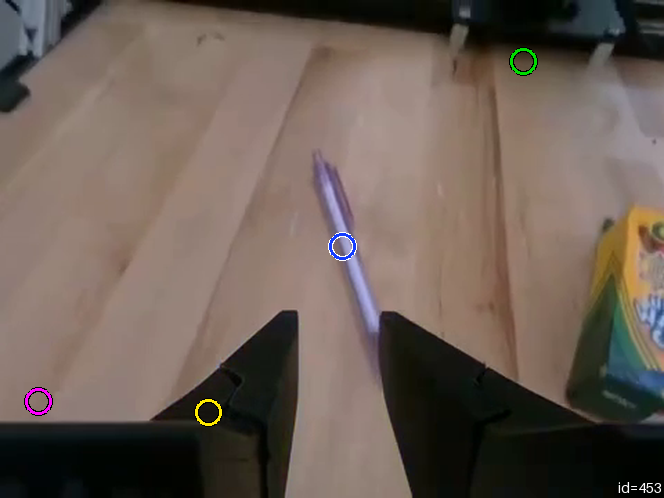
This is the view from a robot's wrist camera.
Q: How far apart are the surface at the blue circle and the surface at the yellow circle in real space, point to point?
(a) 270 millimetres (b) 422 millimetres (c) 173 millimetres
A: c
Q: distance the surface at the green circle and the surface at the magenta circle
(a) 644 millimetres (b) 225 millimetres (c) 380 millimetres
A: c
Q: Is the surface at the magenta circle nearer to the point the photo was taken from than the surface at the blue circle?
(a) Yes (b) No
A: a
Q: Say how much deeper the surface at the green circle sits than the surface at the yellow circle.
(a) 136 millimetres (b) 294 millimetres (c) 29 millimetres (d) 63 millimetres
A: b
